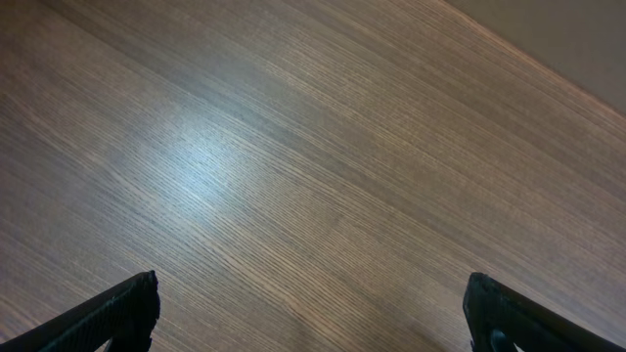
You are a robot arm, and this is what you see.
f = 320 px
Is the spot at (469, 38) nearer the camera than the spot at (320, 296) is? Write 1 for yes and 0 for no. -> 0
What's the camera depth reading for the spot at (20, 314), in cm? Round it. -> About 26 cm
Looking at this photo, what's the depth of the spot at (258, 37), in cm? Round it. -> About 35 cm
